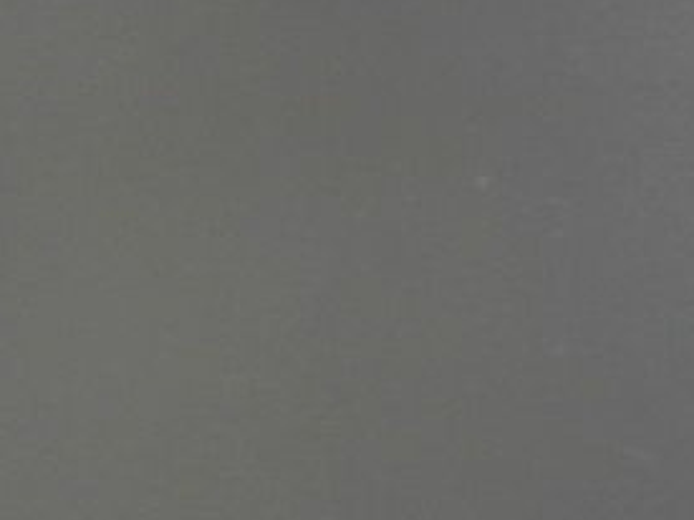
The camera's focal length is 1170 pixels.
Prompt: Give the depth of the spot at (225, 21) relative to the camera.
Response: 35.8 centimeters

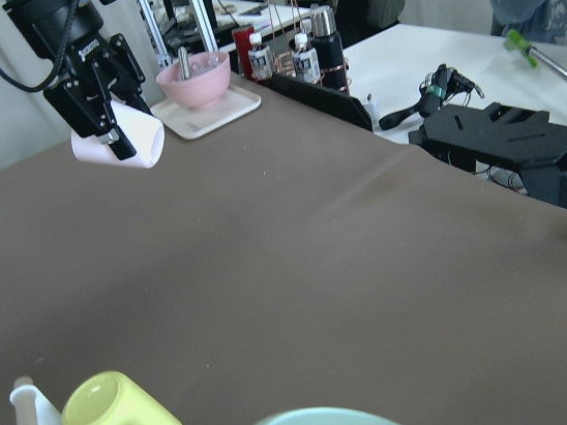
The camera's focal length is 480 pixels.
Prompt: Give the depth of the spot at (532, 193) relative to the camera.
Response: 69.2 centimeters

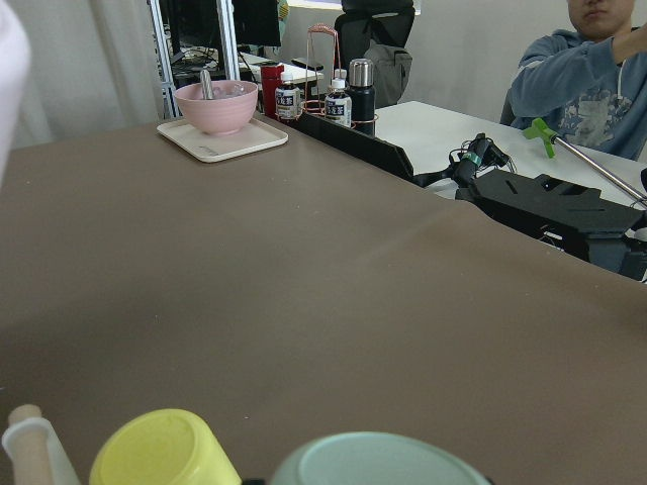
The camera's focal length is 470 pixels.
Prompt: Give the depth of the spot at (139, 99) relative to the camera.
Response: 178.2 centimeters

